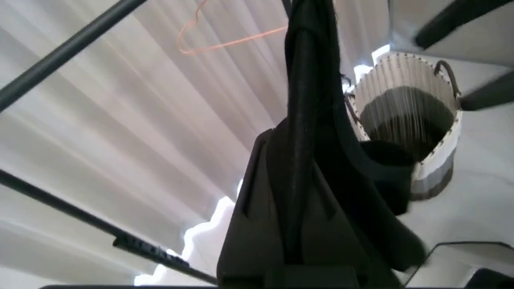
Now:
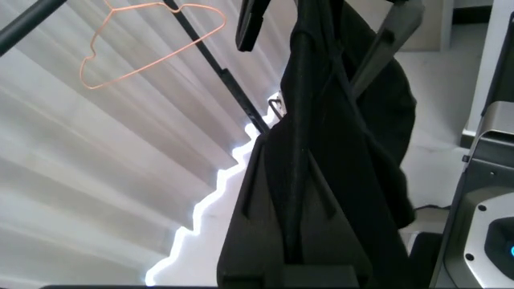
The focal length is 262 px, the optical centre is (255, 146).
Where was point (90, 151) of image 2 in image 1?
[163, 108]
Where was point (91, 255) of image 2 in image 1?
[145, 202]
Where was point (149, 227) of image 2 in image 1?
[197, 189]
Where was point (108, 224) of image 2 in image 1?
[164, 177]
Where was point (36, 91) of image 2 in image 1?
[131, 45]
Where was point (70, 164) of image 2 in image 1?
[144, 117]
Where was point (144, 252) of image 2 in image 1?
[188, 210]
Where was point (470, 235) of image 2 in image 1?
out of view
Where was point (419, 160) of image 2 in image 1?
[494, 189]
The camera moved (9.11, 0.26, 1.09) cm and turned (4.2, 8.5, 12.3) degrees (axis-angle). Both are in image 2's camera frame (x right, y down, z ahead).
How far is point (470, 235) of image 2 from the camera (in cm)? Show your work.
Match in image 1: out of view, so can't triangulate
Depth by eye ≈ 29.6 cm
